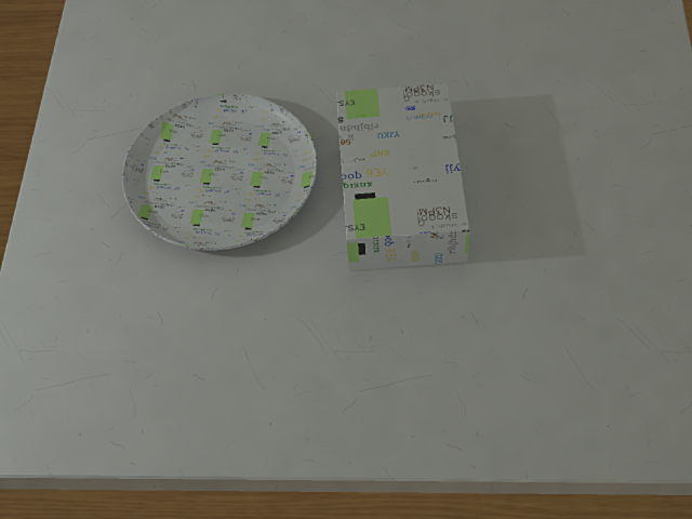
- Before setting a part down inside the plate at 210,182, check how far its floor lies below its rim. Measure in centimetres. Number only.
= 1.6
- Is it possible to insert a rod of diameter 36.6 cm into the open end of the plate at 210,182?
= No.
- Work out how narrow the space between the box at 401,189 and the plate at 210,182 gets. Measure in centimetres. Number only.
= 2.4
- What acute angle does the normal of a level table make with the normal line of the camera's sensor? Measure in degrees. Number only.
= 34
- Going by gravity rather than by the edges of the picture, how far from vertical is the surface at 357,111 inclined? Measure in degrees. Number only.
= 90
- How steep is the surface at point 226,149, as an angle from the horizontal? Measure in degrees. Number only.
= 0
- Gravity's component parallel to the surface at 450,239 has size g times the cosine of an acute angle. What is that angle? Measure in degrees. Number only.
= 0
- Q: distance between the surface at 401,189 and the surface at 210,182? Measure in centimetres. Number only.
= 20.5
